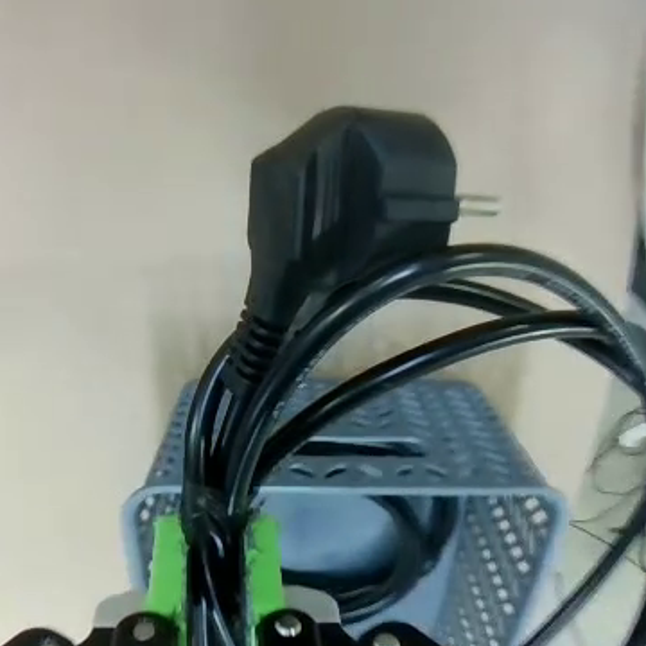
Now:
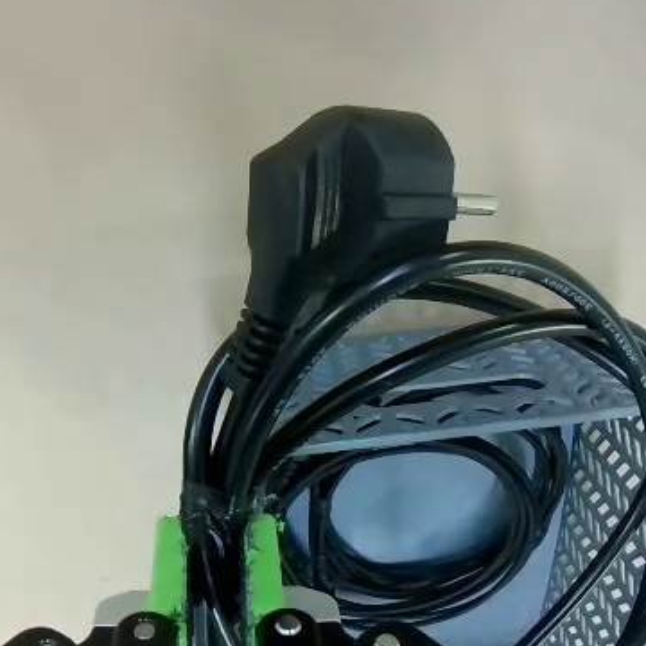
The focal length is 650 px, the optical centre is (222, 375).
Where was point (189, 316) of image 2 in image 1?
[135, 342]
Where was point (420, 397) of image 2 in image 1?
[319, 449]
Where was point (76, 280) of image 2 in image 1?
[39, 299]
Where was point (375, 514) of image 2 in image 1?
[285, 527]
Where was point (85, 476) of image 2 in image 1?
[33, 465]
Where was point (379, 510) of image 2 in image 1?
[288, 524]
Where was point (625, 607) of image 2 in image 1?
[492, 643]
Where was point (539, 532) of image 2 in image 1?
[430, 562]
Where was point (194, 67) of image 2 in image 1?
[162, 125]
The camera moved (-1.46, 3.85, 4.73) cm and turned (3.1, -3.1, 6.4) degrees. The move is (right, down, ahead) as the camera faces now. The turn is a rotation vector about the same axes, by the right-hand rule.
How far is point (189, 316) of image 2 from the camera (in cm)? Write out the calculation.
Match in image 1: (135, 342)
Lens distortion: small
Without the rotation = (135, 342) rotated by (-3.1, 3.1, -6.4) degrees = (169, 385)
Parallax in y = 385 − 316 = 69 px
Pixels from centre = 385 − 375 = 10 px
Depth = (focal length × move down − pixels from centre × move ahead) ÷ parallax = (650 × 3.85 − 10 × 4.73) ÷ 69 = (2502.5 − 47.3) ÷ 69 = 2455.2 ÷ 69 = 35.6 cm
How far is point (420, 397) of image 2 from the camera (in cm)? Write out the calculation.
Match in image 1: (319, 449)
Lens distortion: too large to triangulate
Depth ≈ 26.6 cm
